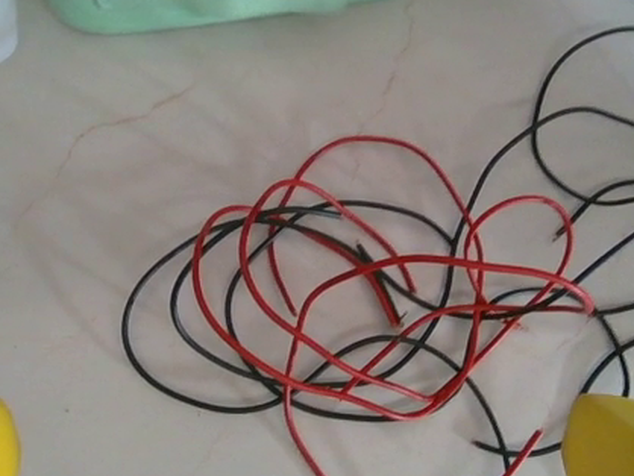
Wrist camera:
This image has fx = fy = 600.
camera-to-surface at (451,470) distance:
31 centimetres
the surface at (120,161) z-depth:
33 centimetres
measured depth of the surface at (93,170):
32 centimetres
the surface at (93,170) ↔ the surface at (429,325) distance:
20 centimetres
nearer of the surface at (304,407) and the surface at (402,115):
The surface at (304,407)
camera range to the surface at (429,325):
32 centimetres
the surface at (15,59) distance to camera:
33 centimetres
